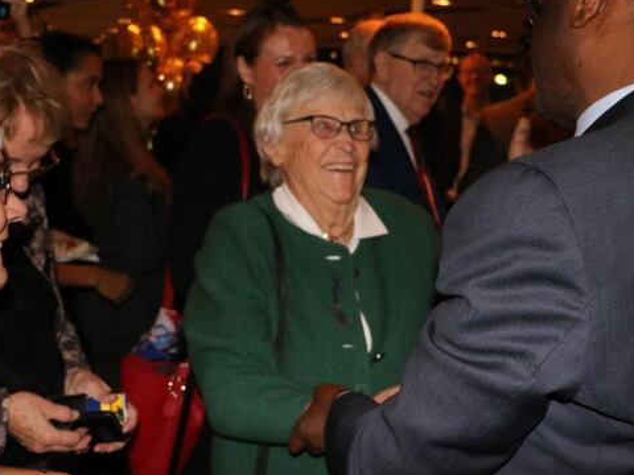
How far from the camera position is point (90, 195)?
3906mm

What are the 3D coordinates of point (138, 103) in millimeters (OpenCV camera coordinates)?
(-945, -708, 4374)

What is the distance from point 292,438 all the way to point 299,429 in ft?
0.16

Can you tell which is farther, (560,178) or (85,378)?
(85,378)

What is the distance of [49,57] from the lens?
13.9ft

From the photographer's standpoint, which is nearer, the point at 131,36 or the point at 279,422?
the point at 279,422

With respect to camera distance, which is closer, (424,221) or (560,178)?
(560,178)

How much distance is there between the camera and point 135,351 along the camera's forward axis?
2782mm

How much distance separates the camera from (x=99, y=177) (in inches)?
156

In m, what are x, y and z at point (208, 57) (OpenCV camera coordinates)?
(-0.85, -1.41, 6.50)

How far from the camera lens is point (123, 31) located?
764cm

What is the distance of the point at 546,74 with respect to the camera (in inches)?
57.8

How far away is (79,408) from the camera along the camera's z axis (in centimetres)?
203

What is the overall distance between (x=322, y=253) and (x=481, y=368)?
0.98m

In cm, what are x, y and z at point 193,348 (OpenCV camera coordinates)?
(-31, 28, 212)

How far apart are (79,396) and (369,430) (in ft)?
3.02

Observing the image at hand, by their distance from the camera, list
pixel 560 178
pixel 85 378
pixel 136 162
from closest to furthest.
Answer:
pixel 560 178 < pixel 85 378 < pixel 136 162

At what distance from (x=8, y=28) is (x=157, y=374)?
2.54 meters

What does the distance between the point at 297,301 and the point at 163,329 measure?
840 millimetres

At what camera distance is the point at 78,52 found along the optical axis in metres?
4.24

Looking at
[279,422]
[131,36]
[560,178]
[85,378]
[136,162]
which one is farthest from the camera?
[131,36]

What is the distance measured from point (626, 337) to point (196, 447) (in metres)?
1.57

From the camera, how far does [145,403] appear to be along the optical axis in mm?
2572
